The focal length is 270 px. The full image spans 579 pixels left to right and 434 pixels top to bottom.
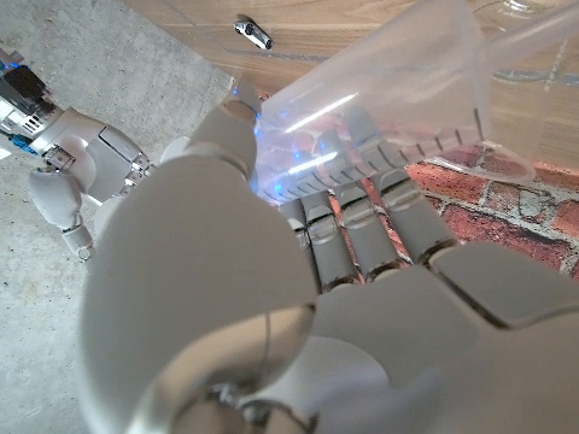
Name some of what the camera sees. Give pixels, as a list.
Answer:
- clear barrel [389,115]

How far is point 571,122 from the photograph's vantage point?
12.38 inches

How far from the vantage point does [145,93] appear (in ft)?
2.72

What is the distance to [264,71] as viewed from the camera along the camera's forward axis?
27.55 inches

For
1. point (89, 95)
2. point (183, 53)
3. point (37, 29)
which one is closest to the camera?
point (37, 29)

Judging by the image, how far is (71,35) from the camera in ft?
2.23

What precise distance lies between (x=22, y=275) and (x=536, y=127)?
1.18 meters

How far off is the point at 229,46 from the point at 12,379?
1.09 m

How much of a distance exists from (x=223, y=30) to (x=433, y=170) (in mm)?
517

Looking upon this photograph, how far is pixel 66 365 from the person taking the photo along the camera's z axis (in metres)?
0.94

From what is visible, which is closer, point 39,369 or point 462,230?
point 462,230

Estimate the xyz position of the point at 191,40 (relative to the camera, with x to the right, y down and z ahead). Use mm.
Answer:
(-255, -425, 731)

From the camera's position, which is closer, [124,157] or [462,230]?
[124,157]

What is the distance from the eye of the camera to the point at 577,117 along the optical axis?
30.1 cm

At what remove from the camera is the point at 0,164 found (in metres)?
0.67

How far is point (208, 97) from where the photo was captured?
963 millimetres

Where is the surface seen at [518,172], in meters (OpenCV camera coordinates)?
(0.421, -0.074, 0.472)

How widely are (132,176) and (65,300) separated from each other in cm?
74.5
